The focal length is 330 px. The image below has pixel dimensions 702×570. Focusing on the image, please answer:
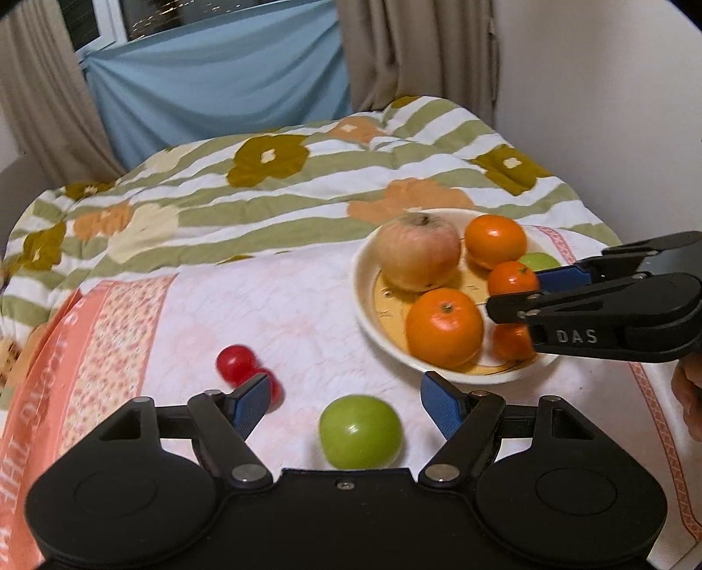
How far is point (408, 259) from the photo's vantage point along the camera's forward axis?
0.24 meters

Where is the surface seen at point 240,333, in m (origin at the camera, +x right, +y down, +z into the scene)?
(-0.095, 0.025, 0.284)

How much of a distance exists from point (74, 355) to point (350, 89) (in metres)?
1.28

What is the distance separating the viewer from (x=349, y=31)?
0.88 metres

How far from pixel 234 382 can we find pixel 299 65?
54.13 inches

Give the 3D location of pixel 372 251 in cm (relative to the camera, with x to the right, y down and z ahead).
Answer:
(2.4, -4.9, 29.4)

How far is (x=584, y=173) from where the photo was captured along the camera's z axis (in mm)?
772

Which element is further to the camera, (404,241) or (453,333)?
(404,241)

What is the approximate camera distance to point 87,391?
251 millimetres

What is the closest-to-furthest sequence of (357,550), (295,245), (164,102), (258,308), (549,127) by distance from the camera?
(357,550) < (258,308) < (295,245) < (549,127) < (164,102)

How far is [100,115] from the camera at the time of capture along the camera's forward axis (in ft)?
3.27

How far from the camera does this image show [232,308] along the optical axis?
304mm

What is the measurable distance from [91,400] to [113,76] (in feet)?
4.88

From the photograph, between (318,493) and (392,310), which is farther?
(392,310)

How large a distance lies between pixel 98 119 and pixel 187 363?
144.2 cm

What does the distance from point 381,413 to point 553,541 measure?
0.484 feet

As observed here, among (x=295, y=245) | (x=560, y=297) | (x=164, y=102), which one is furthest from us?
(x=164, y=102)

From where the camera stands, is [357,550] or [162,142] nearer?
[357,550]

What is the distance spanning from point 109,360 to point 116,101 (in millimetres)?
1433

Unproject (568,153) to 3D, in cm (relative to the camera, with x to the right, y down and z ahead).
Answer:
(74.1, -50.5, 81.0)

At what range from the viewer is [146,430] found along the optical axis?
7.1cm

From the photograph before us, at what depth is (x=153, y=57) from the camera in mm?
900

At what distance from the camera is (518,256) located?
262 mm
